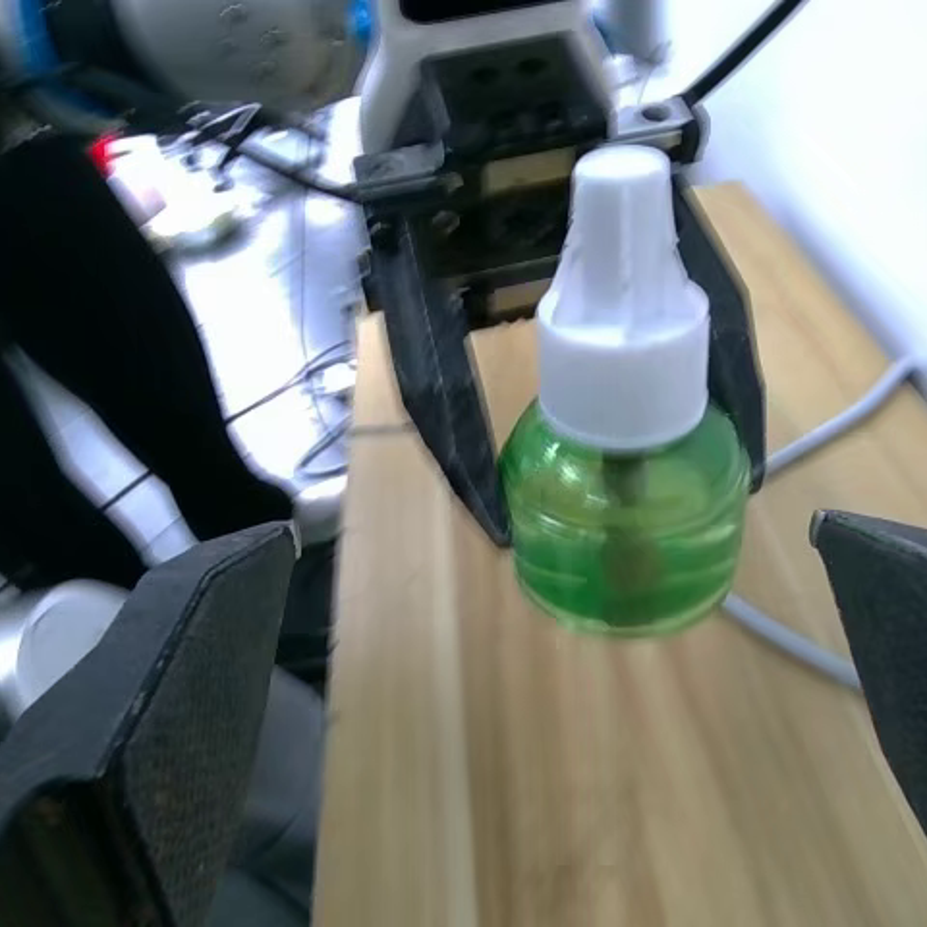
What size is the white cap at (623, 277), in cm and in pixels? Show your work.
Actual size ~ 4.1 cm
Opposite edges: (623, 145), (623, 450)
Size in the image = 450 - 145 = 305 px
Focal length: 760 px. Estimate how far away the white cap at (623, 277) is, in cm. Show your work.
Distance = focal length * actual size / size in the image = 760 * 4.1 / 305 = 10.2 cm
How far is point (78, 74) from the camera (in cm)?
23.2
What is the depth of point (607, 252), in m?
0.095
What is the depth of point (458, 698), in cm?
29.7
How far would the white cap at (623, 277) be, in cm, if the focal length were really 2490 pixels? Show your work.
Distance = focal length * actual size / size in the image = 2490 * 4.1 / 305 = 33.5 cm
